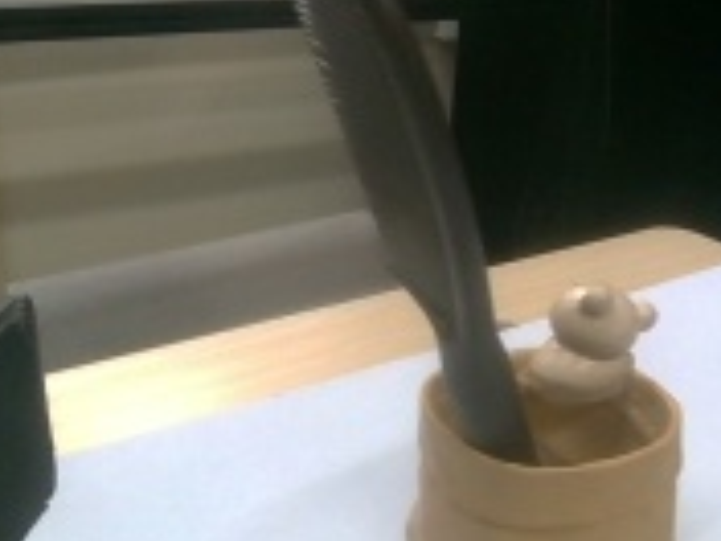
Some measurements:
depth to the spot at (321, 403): 0.4 m
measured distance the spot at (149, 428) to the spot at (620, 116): 1.2 m
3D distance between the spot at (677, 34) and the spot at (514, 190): 0.4 m
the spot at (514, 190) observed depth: 1.5 m
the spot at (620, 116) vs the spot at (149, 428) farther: The spot at (620, 116)
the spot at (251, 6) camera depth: 1.1 m
